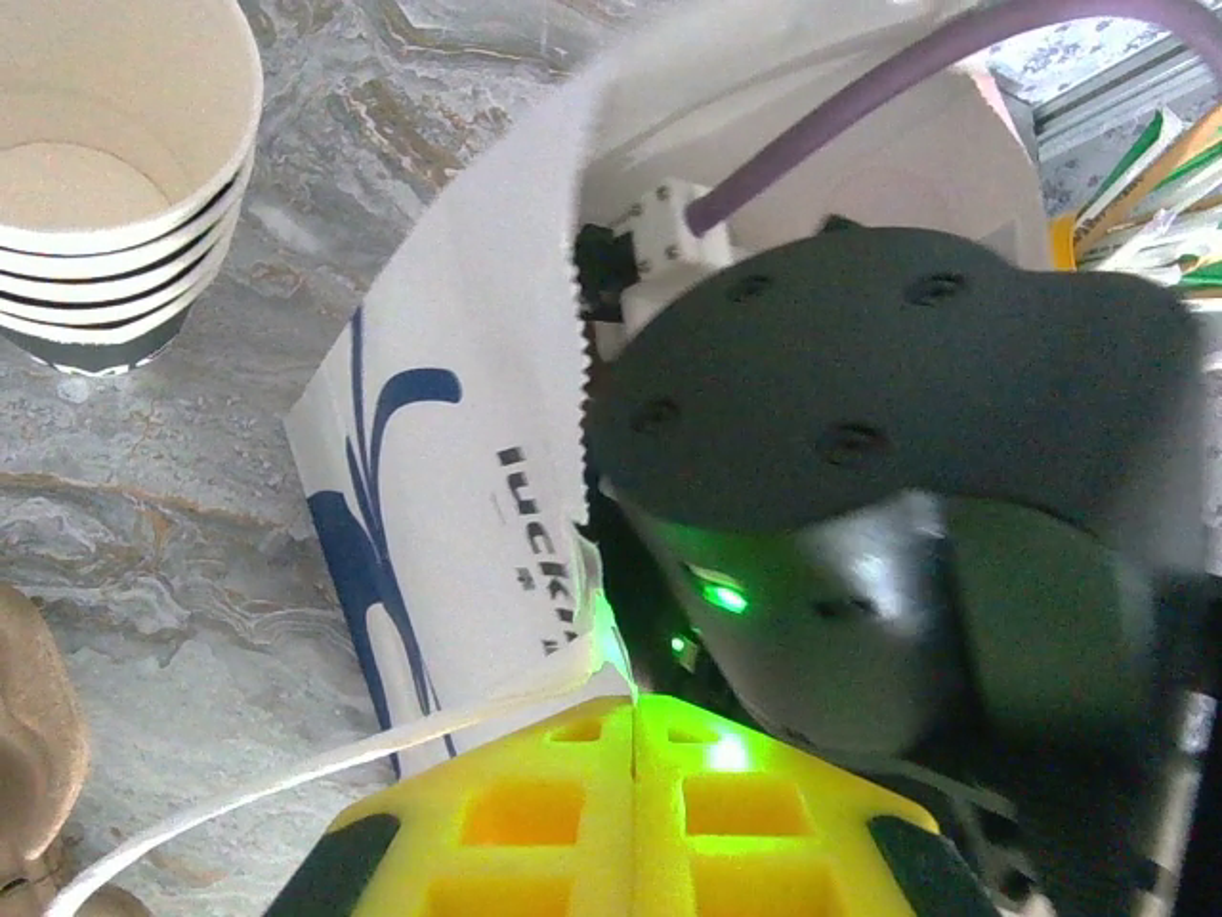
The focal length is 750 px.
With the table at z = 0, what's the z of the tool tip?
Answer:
about 28.0cm
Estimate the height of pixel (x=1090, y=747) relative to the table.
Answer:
about 31.3cm
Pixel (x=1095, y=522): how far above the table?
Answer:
about 32.8cm
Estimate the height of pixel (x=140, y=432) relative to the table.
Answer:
about 0.0cm
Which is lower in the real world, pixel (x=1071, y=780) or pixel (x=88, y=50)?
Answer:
pixel (x=88, y=50)
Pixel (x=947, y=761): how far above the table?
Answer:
about 29.5cm
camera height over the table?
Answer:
about 36.2cm
